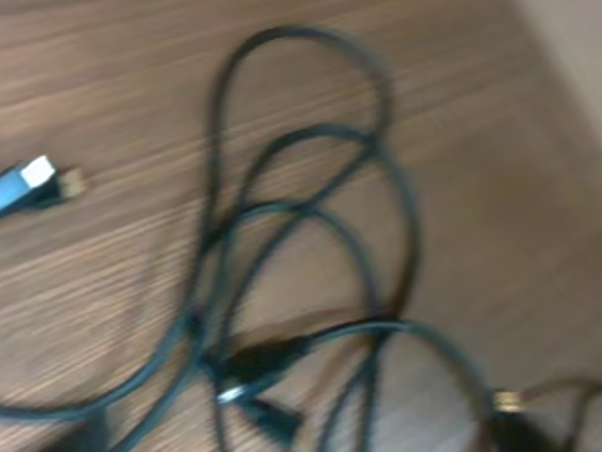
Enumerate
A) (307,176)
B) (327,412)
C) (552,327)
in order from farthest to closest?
1. (552,327)
2. (307,176)
3. (327,412)

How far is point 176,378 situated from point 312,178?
0.426 ft

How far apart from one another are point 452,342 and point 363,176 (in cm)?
10.8

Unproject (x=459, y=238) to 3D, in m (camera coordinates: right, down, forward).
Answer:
(0.097, 0.008, 0.358)

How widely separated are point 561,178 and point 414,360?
7.05 inches

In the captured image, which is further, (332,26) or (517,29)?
(517,29)

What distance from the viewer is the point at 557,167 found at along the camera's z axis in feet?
1.334

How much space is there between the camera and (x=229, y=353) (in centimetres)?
28.6

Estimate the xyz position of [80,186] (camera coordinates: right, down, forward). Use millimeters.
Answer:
(-105, -19, 282)

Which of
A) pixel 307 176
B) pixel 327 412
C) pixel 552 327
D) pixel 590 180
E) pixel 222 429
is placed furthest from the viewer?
pixel 590 180

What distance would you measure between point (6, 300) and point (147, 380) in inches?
2.78

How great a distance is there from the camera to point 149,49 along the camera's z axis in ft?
1.034

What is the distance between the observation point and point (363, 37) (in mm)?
373

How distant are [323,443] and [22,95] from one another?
22.4cm

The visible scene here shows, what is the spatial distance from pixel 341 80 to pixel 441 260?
0.124 meters

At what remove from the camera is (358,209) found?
1.104 feet

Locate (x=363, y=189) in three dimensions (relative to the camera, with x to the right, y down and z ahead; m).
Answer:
(0.037, -0.021, 0.341)

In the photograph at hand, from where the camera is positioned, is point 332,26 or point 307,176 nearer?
point 307,176

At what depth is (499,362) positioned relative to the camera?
0.344 m

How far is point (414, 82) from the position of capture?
0.378m

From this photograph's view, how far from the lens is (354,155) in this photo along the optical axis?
13.61 inches

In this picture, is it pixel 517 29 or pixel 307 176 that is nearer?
pixel 307 176

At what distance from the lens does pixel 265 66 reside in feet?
1.116
